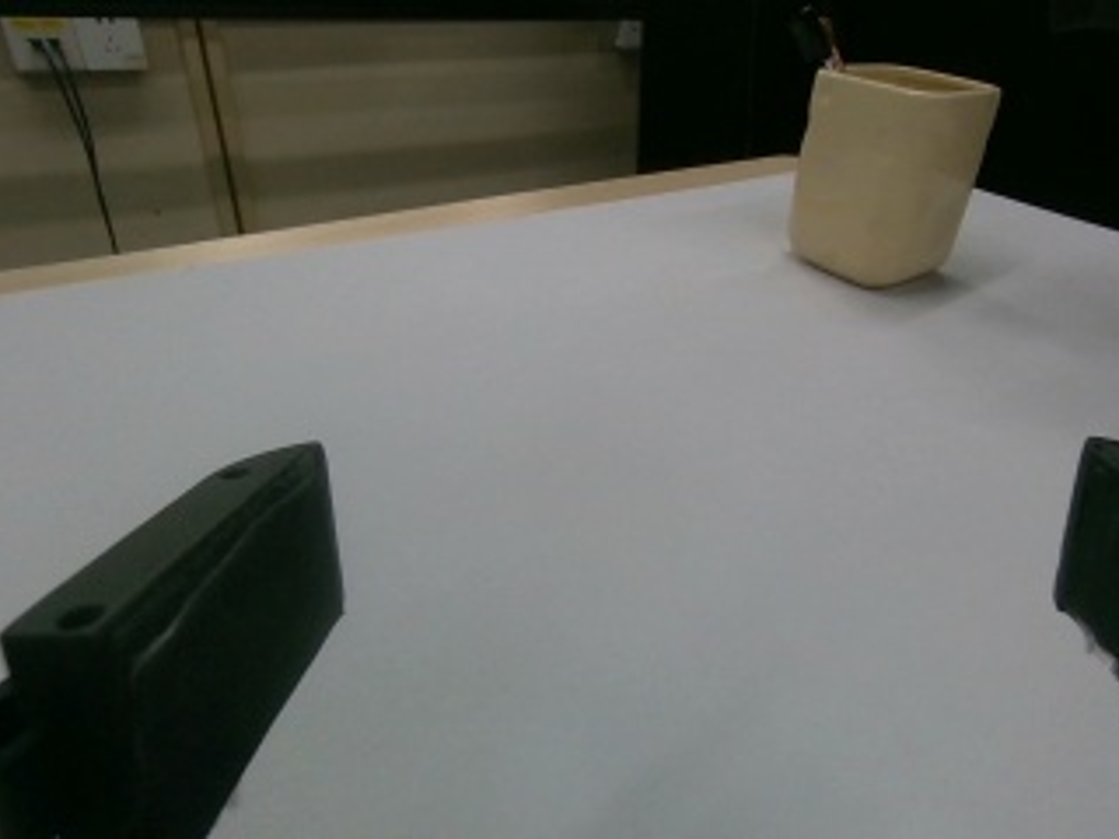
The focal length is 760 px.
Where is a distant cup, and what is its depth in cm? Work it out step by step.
Location: (893, 173)
Endpoints: (803, 157), (970, 193)
Size in pixels = sqrt((970 - 803)^2 + (193 - 157)^2) = 171 px
Physical size ≈ 9.8 cm
Distance = focal length * physical size / size in pixels = 760 * 9.8 / 171 = 43.6 cm
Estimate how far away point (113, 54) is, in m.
1.17
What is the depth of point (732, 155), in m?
1.57
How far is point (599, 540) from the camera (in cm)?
24.9
